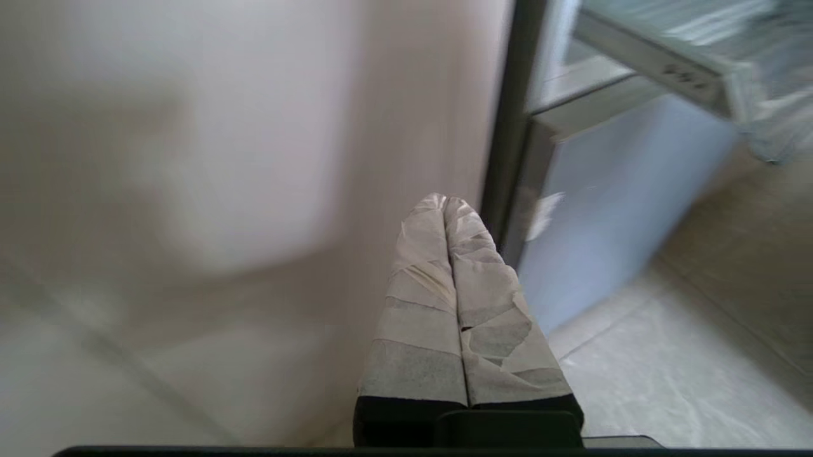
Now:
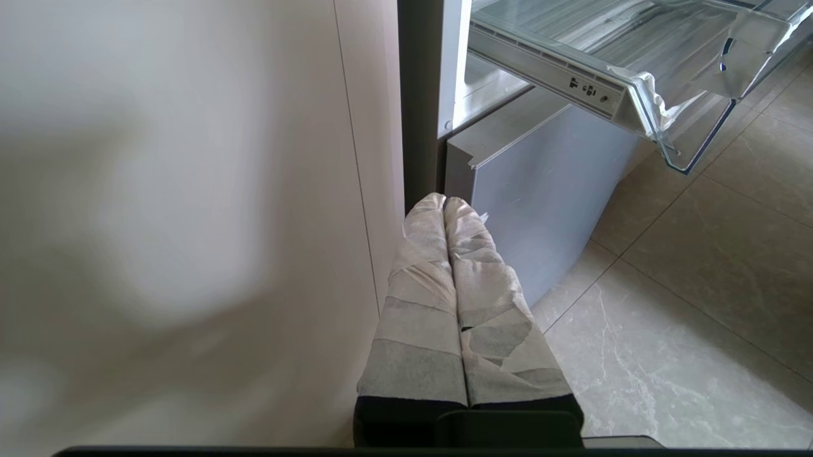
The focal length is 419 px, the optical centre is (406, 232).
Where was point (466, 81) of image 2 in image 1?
[563, 63]
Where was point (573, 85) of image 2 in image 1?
[669, 72]
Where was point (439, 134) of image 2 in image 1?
[526, 109]
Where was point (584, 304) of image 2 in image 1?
[639, 318]
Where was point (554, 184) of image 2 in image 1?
[630, 179]
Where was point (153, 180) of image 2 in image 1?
[292, 104]
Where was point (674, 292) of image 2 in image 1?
[741, 324]
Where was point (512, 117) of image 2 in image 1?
[601, 103]
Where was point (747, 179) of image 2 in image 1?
out of view
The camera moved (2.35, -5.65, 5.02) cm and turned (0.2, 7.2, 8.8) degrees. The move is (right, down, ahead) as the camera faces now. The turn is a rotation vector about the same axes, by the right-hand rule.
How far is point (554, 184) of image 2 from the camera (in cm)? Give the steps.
Same point in image 1: (630, 179)
Lens distortion: small
Without the rotation = (630, 179) rotated by (-0.2, -7.2, -8.8) degrees = (557, 155)
Disparity in y = 155 − 184 = -29 px
Pixels from centre = 155 − 232 = -77 px
Depth = (focal length × move down − pixels from centre × move ahead) / disparity = (419 × (-5.65) − (-77) × 5.02) / (-29) = (-2367.35 − (-386.54)) / (-29) = -1980.81 / (-29) = 68.3 cm
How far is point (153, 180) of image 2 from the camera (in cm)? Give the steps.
Same point in image 1: (292, 104)
Lens distortion: small
Without the rotation = (292, 104) rotated by (-0.2, -7.2, -8.8) degrees = (214, 124)
Disparity in x = 214 − 153 = 61 px
Pixels from centre = 214 − 406 = -192 px
Depth = (focal length × move right − pixels from centre × move ahead) / disparity = (419 × 2.35 − (-192) × 5.02) / 61 = (984.65 − (-963.84)) / 61 = 1948.49 / 61 = 31.9 cm
